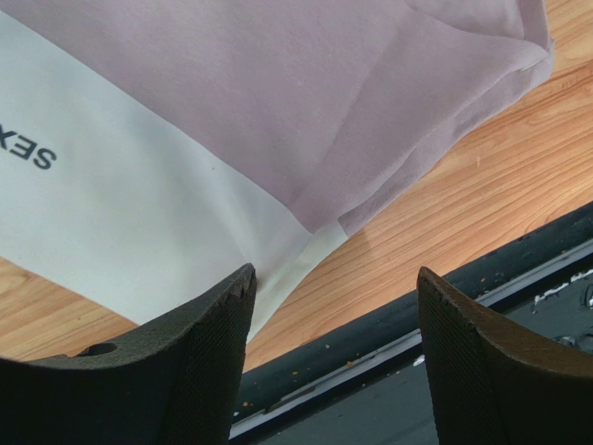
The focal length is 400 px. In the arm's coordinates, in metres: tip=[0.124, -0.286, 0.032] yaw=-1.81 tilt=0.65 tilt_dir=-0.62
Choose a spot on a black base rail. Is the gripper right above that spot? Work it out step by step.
Black base rail: pixel (513, 268)
Where the gripper would land: (319, 252)
Offset right in the image ≈ 0.115 m
Offset up in the image ≈ -0.025 m
Image right, in the arm's axes = (cos(yaw), sin(yaw)) = (cos(-1.81), sin(-1.81)) = (-0.237, -0.972)
Image up, in the arm's axes = (-sin(yaw), cos(yaw)) = (0.972, -0.237)
Move = offset right × image right + offset up × image up = 0.115 × (-0.237, -0.972) + (-0.025) × (0.972, -0.237) = (-0.052, -0.106) m
Goal = tip + move = (0.124, -0.286) + (-0.052, -0.106) = (0.072, -0.392) m
Length of the move = √((-0.052)² + (-0.106)²) = 0.118 m
Lined up (within 0.02 m)? 0.118 ≥ 0.02, so no
